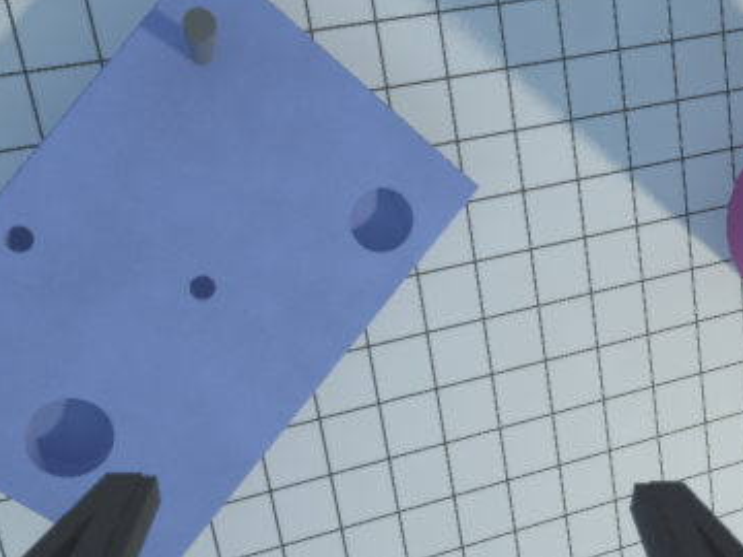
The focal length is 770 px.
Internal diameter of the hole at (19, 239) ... 0.6 centimetres
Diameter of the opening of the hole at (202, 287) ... 0.6 centimetres
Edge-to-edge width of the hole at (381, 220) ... 1.5 centimetres
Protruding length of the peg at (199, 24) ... 5.3 centimetres
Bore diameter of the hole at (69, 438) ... 1.9 centimetres
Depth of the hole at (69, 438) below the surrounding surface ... 0.9 centimetres
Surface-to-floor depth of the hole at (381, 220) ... 0.6 centimetres
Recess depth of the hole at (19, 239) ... 0.5 centimetres
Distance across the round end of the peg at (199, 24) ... 0.5 centimetres
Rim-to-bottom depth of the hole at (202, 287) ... 0.4 centimetres
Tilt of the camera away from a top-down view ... 16 deg
